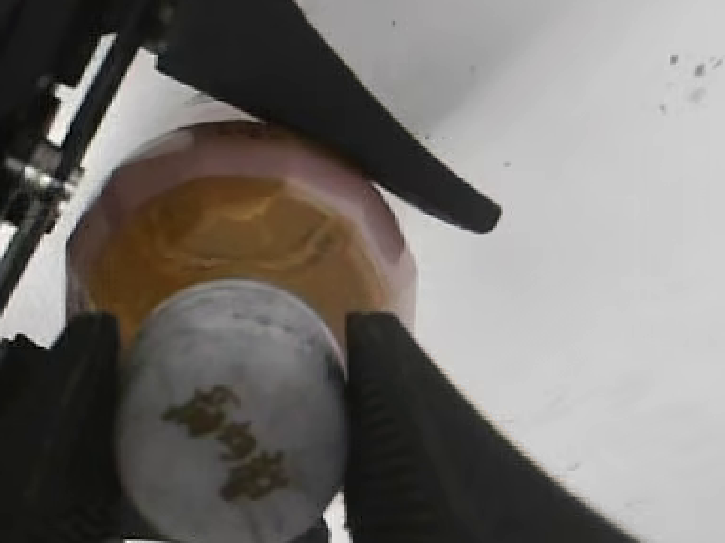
Operator: Is the gap between the fingertips and the cap at x=232, y=430 smaller than 34 millimetres?
Robot: yep
